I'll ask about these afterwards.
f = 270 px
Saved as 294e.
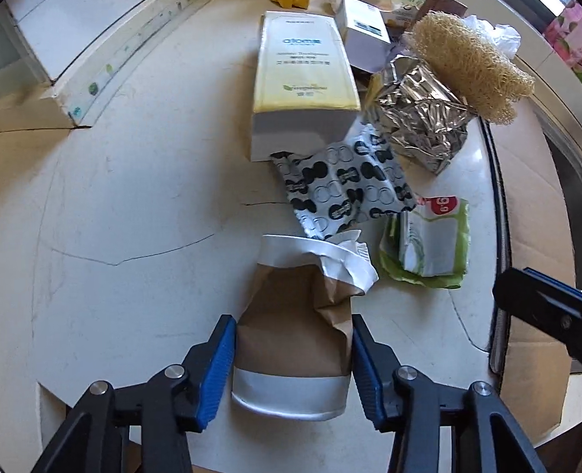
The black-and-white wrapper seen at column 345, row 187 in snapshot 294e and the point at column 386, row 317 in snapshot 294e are 0.074 m apart.
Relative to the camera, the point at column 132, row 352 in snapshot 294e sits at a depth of 0.114 m.
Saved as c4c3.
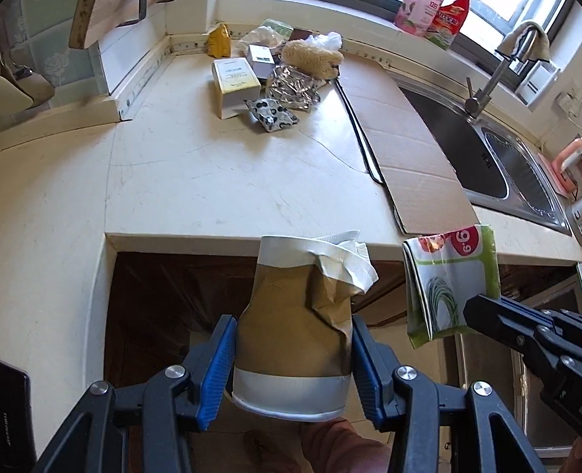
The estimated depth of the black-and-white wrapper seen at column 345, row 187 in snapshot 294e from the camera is 0.127 m.
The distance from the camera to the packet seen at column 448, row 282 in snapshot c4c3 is 0.129 m.
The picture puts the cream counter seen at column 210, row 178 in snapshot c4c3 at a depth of 0.277 m.
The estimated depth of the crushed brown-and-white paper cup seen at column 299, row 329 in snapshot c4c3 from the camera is 0.102 m.
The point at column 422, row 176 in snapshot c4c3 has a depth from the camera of 0.342 m.
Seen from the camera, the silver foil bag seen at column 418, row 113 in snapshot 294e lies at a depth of 0.140 m.
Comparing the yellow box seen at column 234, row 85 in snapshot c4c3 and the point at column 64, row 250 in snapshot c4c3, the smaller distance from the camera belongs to the point at column 64, row 250 in snapshot c4c3.
